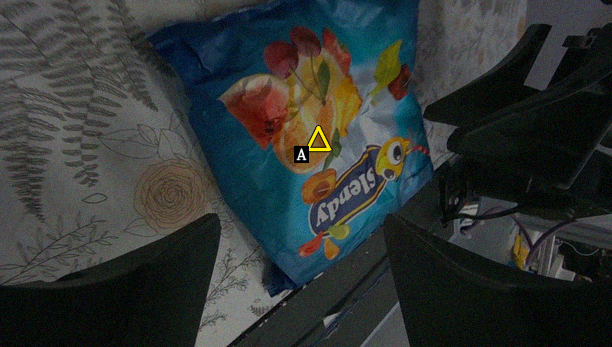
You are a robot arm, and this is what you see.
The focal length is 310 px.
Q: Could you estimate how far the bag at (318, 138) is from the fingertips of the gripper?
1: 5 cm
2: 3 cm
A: 1
